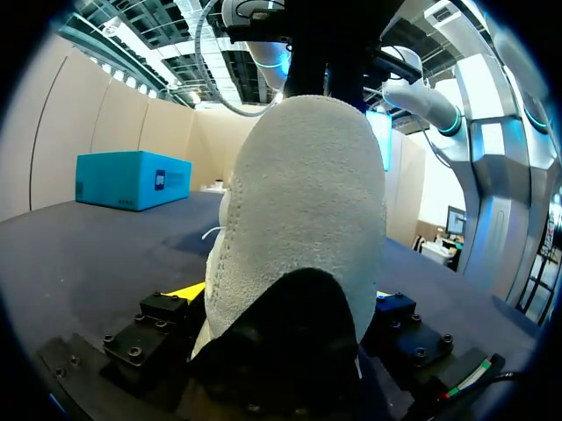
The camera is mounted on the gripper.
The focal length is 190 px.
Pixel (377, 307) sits 0.07 m from the camera.
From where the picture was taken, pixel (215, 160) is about 2.29 m away.
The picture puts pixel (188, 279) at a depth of 0.15 m.
